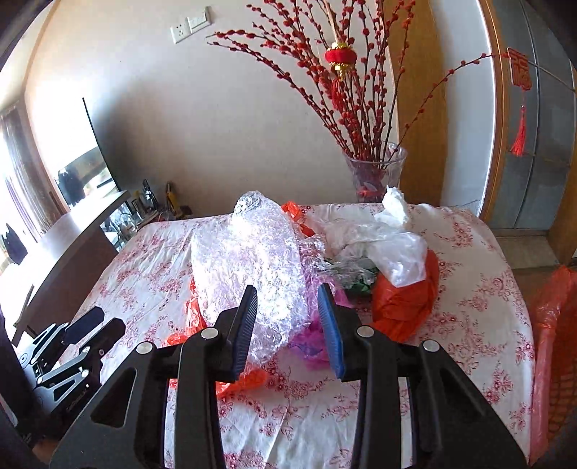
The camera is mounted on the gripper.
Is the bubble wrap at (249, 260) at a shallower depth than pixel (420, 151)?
Yes.
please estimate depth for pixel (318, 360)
16.4 centimeters.
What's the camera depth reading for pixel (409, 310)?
14.6 centimeters.
